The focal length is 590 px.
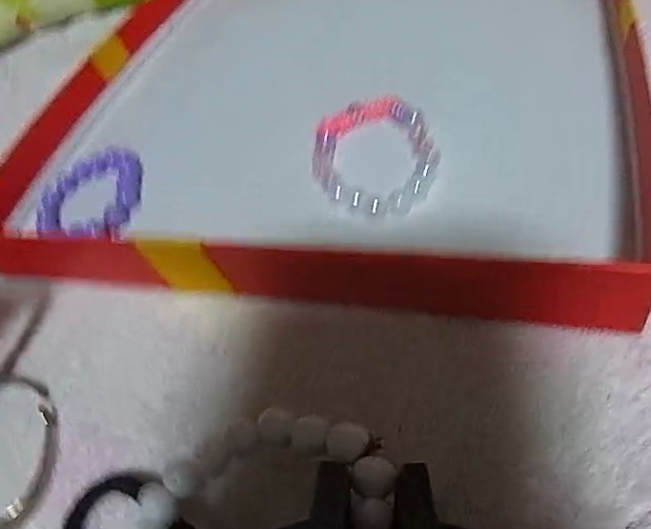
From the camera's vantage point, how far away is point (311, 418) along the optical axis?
0.148 m

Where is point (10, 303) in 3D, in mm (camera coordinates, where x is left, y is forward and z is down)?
(137, 228, 14)

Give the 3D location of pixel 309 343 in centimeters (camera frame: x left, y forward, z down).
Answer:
(0.5, 17.3, 2.3)

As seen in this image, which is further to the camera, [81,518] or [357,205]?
[357,205]

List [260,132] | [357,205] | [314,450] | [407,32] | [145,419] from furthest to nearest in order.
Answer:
1. [407,32]
2. [260,132]
3. [357,205]
4. [145,419]
5. [314,450]

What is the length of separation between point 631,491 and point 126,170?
0.736ft

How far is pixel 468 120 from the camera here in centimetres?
21.2

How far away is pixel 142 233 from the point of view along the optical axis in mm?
220

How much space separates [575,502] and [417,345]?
0.203ft

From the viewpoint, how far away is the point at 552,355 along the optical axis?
5.94 inches

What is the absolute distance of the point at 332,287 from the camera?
169mm

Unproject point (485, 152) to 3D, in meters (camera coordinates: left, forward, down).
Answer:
(-0.056, 0.199, -0.040)

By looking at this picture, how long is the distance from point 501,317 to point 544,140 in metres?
0.077

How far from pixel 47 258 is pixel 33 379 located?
0.046 m

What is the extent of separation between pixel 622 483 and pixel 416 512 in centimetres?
6.3

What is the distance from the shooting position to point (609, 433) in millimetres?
133

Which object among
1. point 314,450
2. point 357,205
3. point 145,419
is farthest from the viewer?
point 357,205

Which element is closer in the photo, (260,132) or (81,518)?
(81,518)

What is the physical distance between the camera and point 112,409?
0.584 feet

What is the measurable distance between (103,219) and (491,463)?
178mm

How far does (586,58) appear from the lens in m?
0.223

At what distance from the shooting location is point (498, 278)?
0.473 ft

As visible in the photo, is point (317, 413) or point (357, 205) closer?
point (317, 413)
